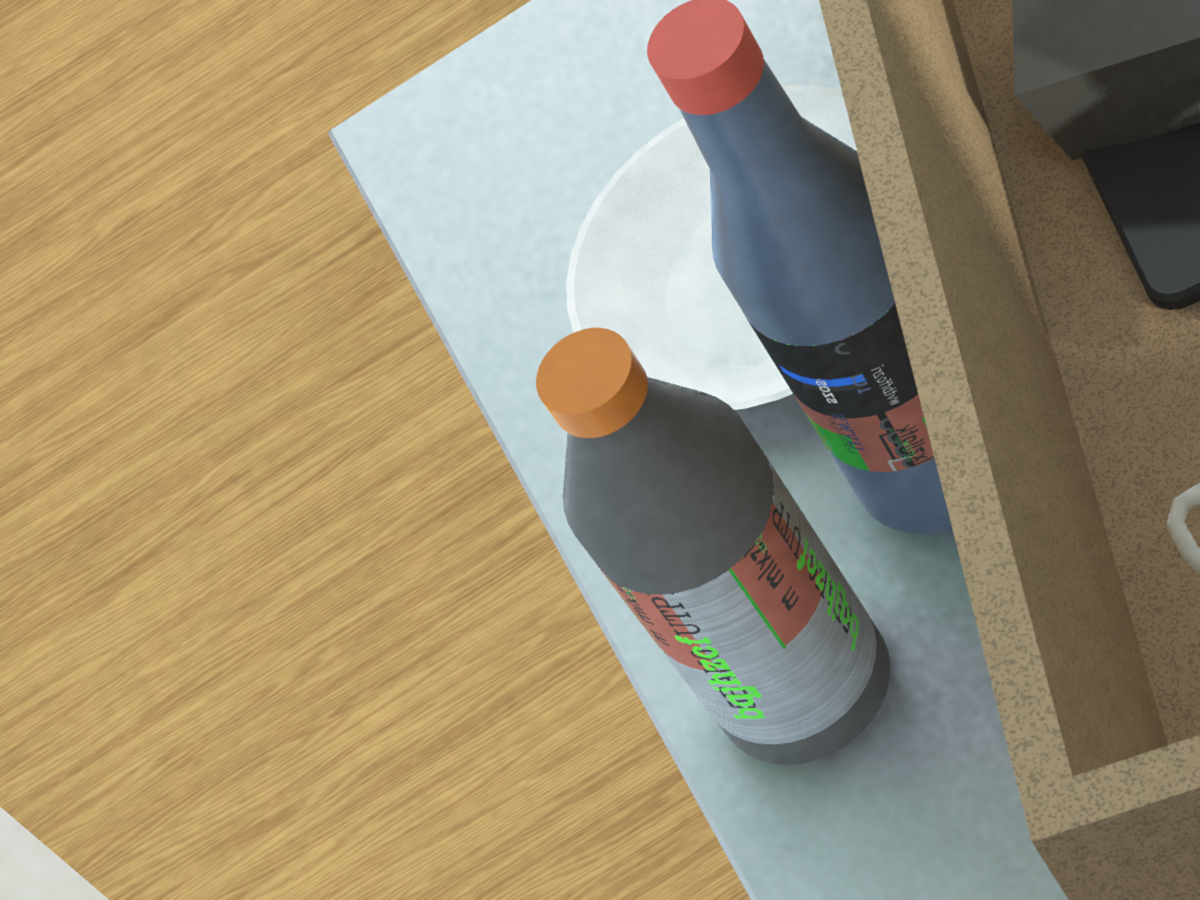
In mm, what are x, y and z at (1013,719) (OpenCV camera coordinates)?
(100, 65, 791)

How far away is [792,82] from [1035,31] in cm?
13.3

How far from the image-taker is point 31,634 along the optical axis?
2537 mm

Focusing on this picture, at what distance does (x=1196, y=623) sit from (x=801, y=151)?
0.674ft

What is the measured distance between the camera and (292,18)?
2804mm

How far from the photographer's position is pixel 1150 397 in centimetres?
109.2

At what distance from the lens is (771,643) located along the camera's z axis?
1.015 metres

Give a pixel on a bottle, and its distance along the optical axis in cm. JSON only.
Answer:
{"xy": [712, 554], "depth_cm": 97.4}

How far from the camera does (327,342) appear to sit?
2582 mm

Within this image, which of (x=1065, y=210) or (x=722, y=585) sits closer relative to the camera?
(x=722, y=585)

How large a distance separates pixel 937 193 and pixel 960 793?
211 millimetres

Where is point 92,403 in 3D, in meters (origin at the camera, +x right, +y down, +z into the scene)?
(-0.412, -0.038, 2.647)

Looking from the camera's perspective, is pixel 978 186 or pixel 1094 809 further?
pixel 978 186

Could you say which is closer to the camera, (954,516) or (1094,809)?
(1094,809)

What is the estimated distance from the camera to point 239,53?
280.7 centimetres

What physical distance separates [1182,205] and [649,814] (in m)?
1.167

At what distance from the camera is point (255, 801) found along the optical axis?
236.3cm

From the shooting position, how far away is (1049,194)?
1155mm
